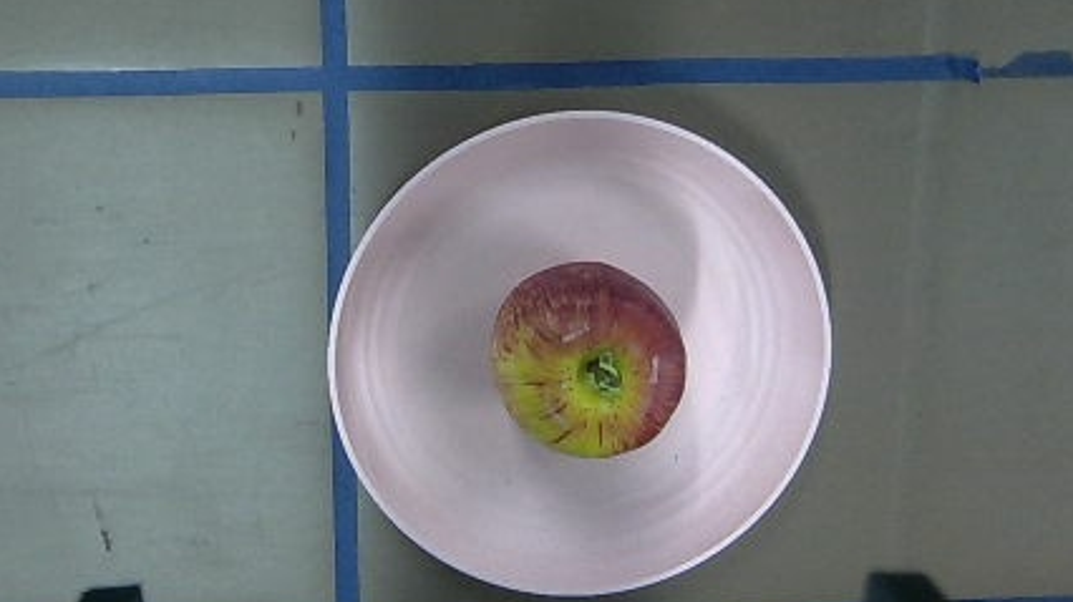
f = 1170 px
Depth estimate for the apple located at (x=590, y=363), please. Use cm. Approx. 41.5 cm.
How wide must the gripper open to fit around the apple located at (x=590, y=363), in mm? Approx. 68 mm.
